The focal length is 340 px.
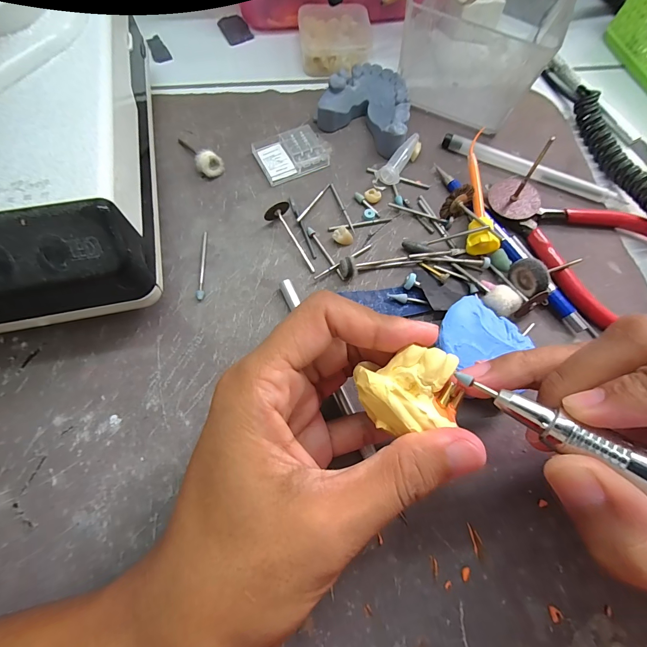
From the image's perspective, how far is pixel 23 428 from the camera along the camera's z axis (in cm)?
17.1

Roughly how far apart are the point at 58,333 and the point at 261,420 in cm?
14.8

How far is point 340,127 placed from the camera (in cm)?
25.2

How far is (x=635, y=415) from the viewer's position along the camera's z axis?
95 millimetres

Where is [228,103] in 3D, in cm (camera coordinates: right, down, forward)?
(-7.1, -16.4, 25.9)

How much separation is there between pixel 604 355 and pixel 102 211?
7.56 inches

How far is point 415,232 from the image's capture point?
224mm

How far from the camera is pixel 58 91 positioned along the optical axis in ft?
0.533

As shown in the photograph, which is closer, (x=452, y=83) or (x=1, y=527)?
(x=1, y=527)

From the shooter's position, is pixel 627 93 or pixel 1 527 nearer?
pixel 1 527

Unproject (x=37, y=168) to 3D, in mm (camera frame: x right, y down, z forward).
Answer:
(-119, -65, 145)

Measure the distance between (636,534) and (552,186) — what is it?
0.750 feet

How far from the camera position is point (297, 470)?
112 mm

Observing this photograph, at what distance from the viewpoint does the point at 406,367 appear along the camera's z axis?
124 mm

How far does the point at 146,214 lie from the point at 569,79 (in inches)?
13.21

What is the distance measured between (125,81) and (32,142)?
0.068 meters

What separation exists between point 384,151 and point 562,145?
134 millimetres

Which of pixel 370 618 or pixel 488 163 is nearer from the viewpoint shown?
pixel 370 618

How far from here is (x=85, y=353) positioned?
7.35 inches

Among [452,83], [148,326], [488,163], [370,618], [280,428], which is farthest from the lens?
[452,83]

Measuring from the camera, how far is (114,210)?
148 millimetres

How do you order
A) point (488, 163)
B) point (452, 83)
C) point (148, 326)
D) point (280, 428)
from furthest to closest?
point (452, 83) → point (488, 163) → point (148, 326) → point (280, 428)

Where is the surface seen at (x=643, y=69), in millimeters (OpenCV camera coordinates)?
(261, -206, 281)
